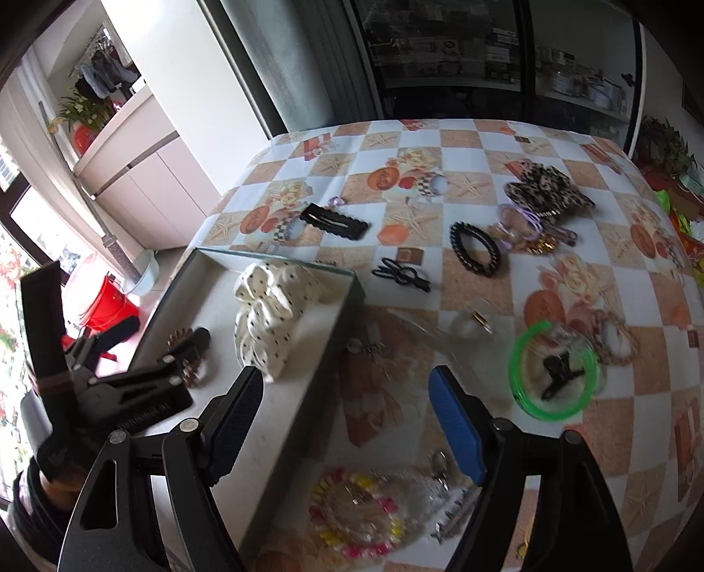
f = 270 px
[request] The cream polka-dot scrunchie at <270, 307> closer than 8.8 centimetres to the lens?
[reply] no
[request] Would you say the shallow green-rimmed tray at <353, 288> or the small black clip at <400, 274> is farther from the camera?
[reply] the small black clip
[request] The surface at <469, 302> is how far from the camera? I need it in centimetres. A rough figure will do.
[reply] 20 centimetres
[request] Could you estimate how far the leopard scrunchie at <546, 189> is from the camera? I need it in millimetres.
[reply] 201 millimetres
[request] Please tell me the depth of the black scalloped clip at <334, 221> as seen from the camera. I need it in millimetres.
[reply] 290 millimetres
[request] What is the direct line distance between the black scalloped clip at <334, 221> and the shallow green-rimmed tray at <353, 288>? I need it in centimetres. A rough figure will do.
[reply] 13 centimetres
